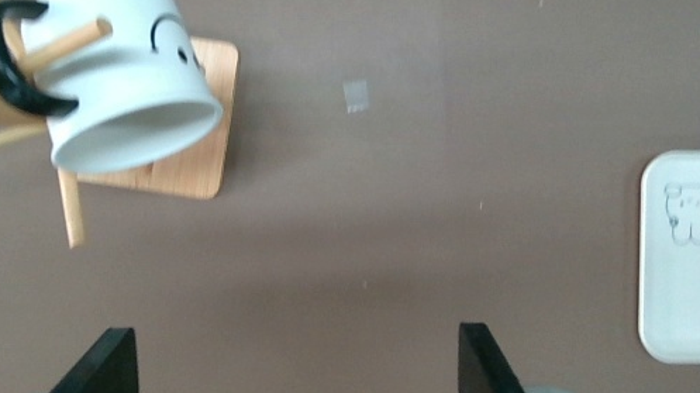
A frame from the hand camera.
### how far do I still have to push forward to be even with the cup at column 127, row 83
4.7 inches

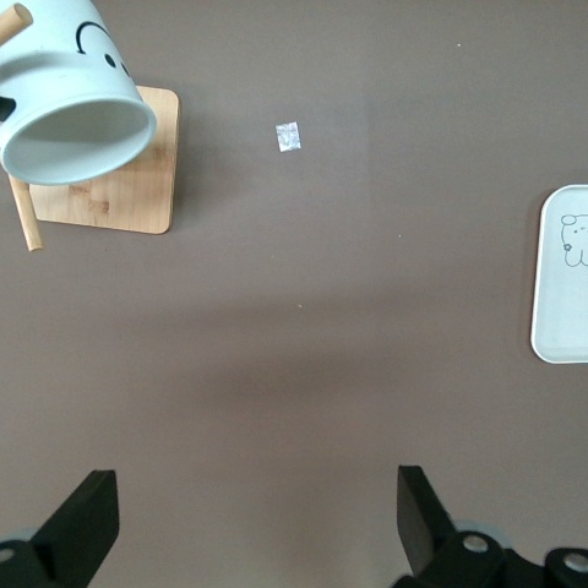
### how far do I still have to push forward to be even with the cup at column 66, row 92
4.2 inches

